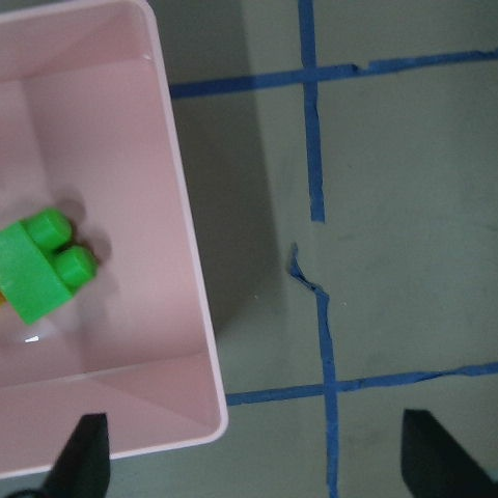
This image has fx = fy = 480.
Query: how much do we shift the wrist sideways to center the fingers on the green block near (38, 274)
Answer in inches. Reply in plain English.
Result: To line the gripper up with the green block near (38, 274), it needs to move 5.1 in left.
Query: Is the green block near (38, 274) beyond where the jaws end up after a 3 in advance along their pointing direction?
Result: Yes
Query: In the gripper frame, how far must I translate up or down so I'm aligned with the green block near (38, 274) in inches? Reply in plain English.
Result: In tool coordinates, the vertical delta from the gripper's pointing axis to the green block near (38, 274) is 0.9 in up.
